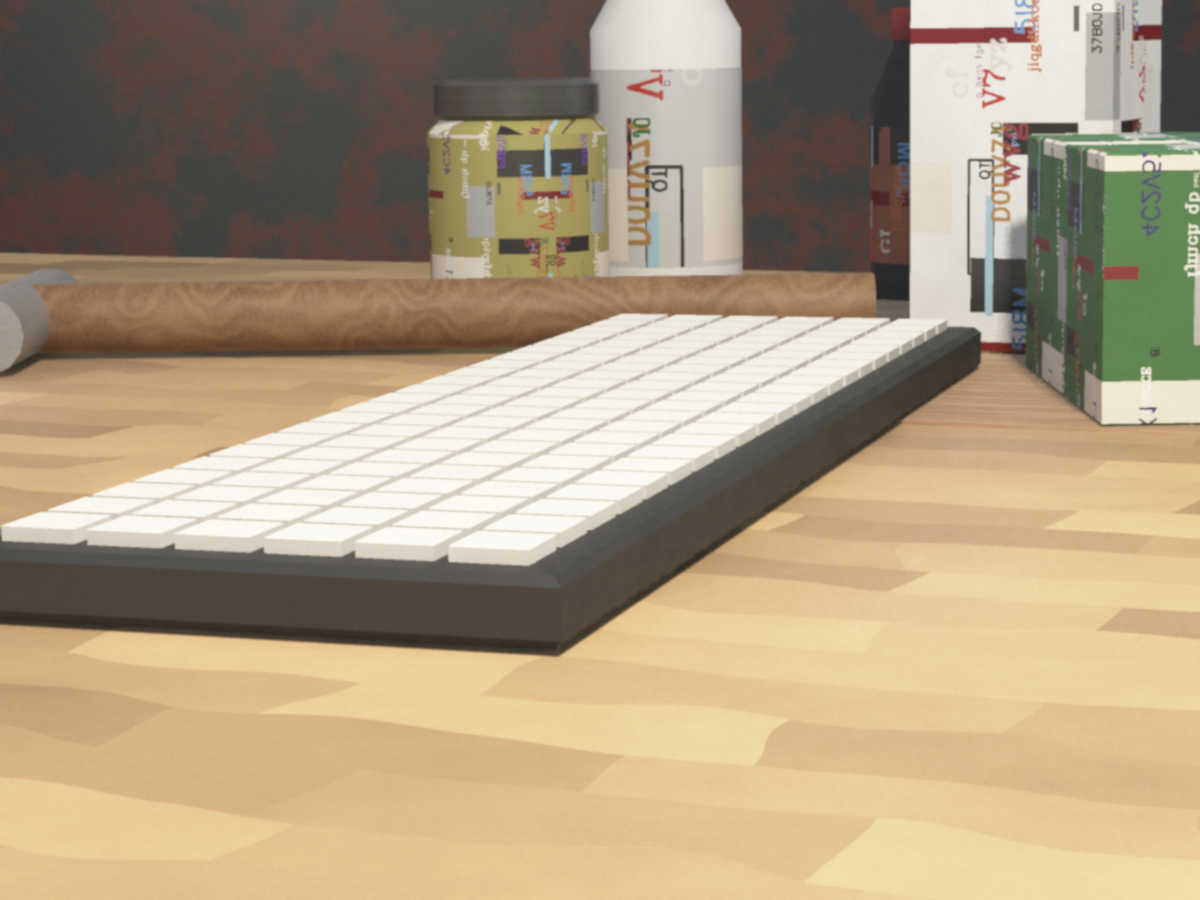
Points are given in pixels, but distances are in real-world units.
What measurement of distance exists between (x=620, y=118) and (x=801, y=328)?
27.4cm

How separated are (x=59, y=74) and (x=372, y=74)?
375 millimetres

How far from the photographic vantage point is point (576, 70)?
11.258 feet

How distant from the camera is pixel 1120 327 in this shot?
30.82 inches

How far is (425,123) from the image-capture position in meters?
3.421

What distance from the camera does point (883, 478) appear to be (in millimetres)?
711

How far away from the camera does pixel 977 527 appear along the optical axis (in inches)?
25.22

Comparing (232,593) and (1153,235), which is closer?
(232,593)

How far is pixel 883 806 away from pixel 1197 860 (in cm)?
5.0

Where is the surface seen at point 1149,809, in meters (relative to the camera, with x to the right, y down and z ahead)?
(0.081, 0.053, 0.411)

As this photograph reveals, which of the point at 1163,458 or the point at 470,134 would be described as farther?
the point at 470,134

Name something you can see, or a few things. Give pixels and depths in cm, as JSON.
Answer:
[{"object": "keyboard", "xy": [488, 486], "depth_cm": 59.6}, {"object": "hammer", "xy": [385, 310], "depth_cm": 98.3}]

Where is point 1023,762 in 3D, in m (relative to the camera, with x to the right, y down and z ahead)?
(0.066, 0.049, 0.438)

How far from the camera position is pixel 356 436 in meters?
0.672

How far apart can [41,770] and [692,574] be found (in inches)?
7.31

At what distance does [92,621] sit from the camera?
0.544m

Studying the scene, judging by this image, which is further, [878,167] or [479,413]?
[878,167]

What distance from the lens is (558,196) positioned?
1.054 metres
